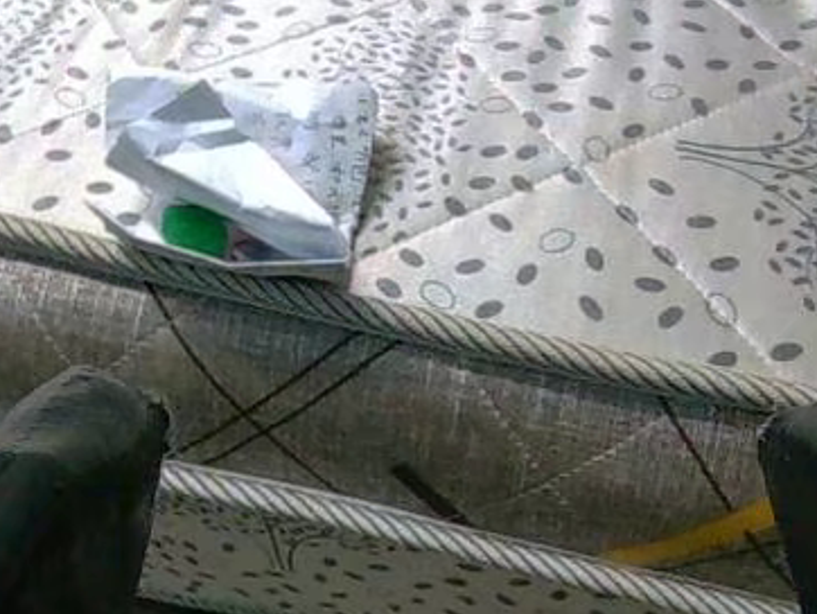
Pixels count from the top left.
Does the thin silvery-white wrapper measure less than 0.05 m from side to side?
No
